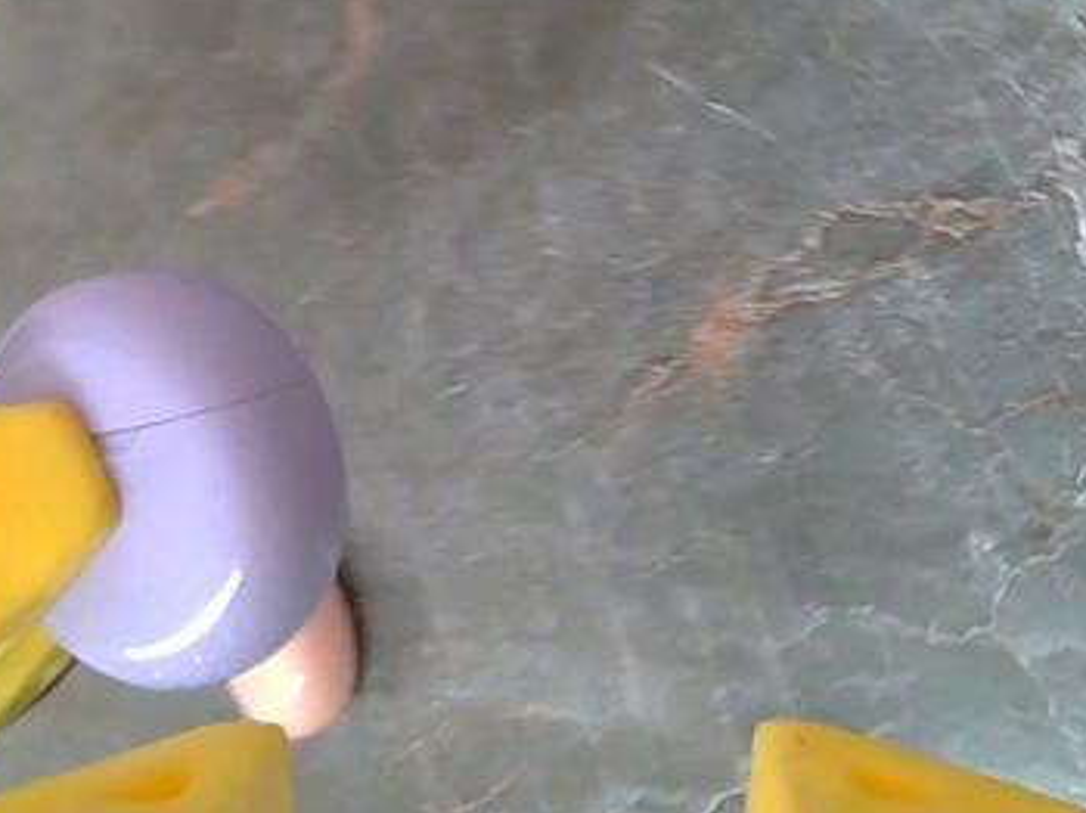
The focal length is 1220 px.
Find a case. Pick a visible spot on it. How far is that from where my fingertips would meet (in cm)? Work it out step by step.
Where the fingertips would meet: at (519, 775), depth: about 9.3 cm
Case: at (178, 454), depth: about 13.1 cm
Ahead = object depth - fingertip depth = 13.1 - 9.3 = 3.8 cm
Right of the fingertips: about -3.7 cm
Down from the fingertips: about -2.1 cm
Distance = sqrt(ahead^2 + right^2 + down^2) = sqrt(3.8^2 + (-3.7)^2 + (-2.1)^2) = 5.7 cm
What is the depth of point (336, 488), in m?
0.139
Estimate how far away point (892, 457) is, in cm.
17.0
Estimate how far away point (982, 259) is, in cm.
15.6
